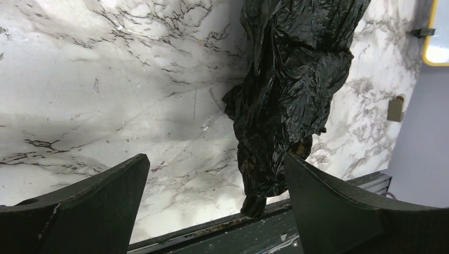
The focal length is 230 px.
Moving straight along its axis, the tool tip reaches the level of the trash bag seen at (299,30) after 93 millimetres.
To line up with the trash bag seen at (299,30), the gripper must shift right.
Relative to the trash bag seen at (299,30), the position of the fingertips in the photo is lower.
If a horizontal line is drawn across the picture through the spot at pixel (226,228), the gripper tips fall above it.
